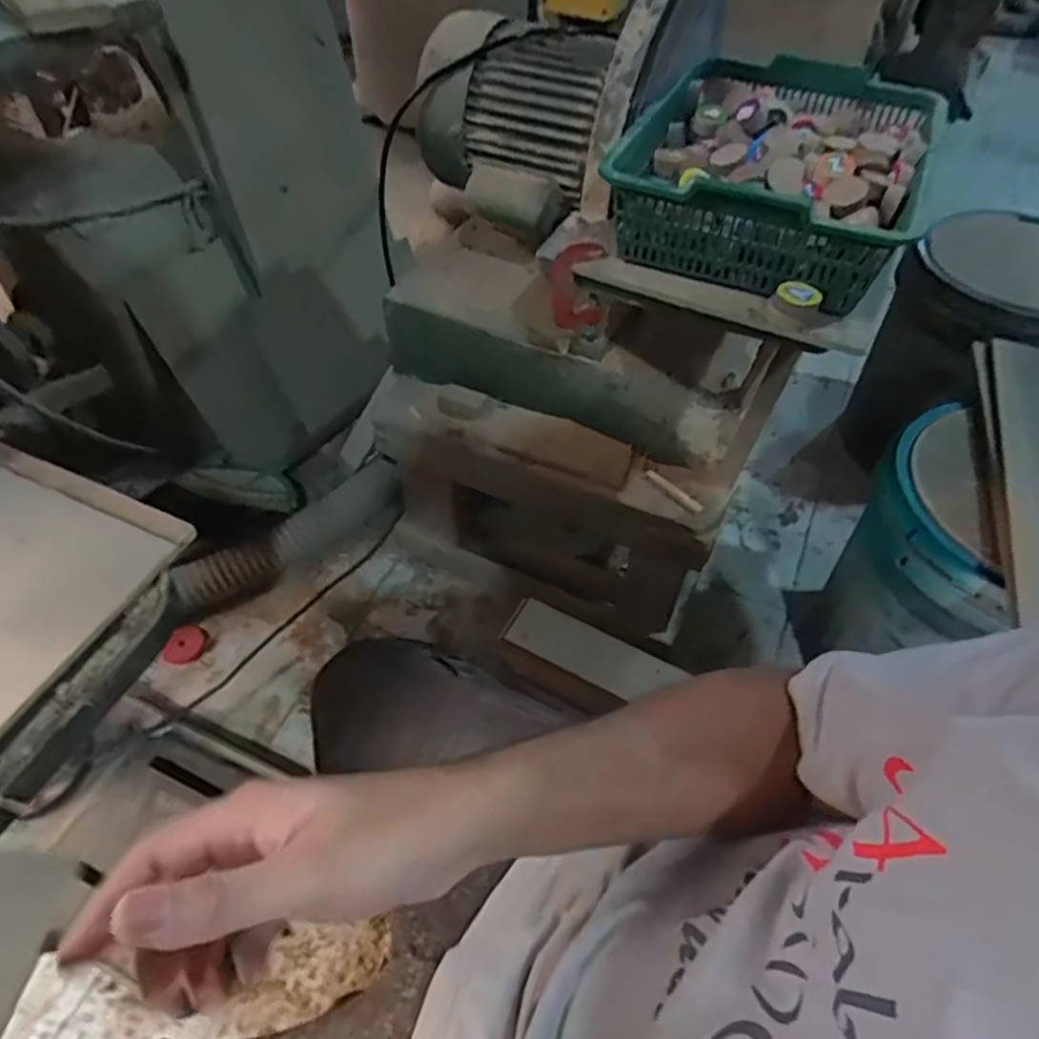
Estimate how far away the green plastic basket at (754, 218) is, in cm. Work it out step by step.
Edges: (605, 156), (912, 236)
True span ≈ 26.9 cm
Span in pixels = sqrt((912 - 605)^2 + (236 - 156)^2) = 317 px
Focal length ≈ 700 px
Distance = focal length * true span / span in pixels = 700 * 26.9 / 317 = 59.4 cm
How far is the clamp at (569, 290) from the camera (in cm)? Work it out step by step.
Edges: (578, 242), (573, 330)
True span ≈ 7.7 cm
Span in pixels = sqrt((578 - 573)^2 + (330 - 242)^2) = 88 px
Distance = focal length * true span / span in pixels = 700 * 7.7 / 88 = 61.2 cm
